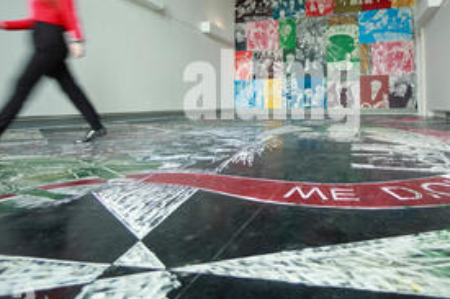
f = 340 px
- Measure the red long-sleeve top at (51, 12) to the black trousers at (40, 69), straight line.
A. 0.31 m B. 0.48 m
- B
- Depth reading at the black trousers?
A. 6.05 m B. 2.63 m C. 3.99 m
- B
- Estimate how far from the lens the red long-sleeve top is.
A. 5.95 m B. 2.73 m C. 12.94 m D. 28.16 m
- B
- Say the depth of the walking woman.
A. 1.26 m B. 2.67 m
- B
